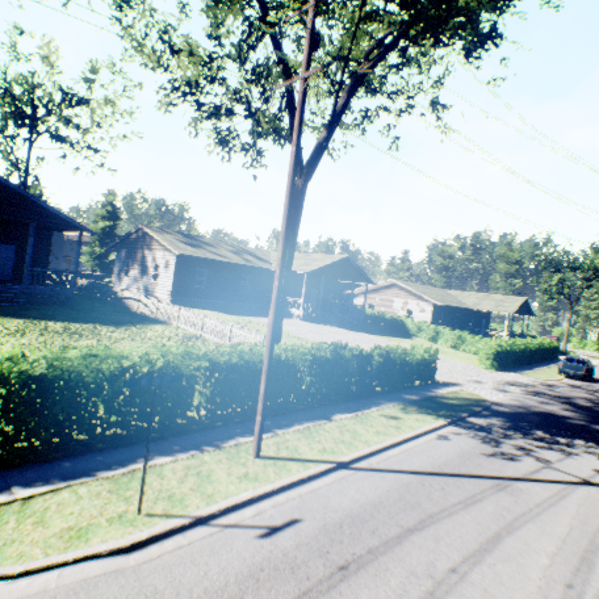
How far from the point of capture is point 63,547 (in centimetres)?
597

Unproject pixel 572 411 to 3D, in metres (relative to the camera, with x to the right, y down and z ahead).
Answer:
(12.77, 5.25, 20.03)

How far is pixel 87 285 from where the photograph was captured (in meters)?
33.9

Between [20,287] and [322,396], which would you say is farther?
[20,287]

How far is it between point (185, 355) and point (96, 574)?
6.24 meters

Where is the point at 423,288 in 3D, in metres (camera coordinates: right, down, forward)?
(15.29, -1.43, 52.06)

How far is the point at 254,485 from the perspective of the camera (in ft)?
27.9

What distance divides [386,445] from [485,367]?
71.5 ft

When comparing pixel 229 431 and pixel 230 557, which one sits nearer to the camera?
pixel 230 557

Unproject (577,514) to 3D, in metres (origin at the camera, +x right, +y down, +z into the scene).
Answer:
(6.04, 4.67, 9.37)

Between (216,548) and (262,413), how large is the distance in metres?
3.44

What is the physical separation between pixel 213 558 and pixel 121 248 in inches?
1458

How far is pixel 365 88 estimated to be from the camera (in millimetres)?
18620

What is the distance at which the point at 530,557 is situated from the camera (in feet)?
24.4

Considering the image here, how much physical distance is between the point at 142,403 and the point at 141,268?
28.6 meters

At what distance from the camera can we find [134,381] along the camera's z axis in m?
6.65

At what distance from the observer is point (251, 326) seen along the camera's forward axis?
27.7 m

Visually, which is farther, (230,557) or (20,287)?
(20,287)

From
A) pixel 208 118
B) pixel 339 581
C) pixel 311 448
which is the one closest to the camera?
pixel 339 581

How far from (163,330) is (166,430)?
1200cm

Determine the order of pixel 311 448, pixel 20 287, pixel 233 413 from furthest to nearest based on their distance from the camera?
pixel 20 287 > pixel 233 413 > pixel 311 448

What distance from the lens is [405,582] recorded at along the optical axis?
6354 mm

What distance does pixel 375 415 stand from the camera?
48.1 ft
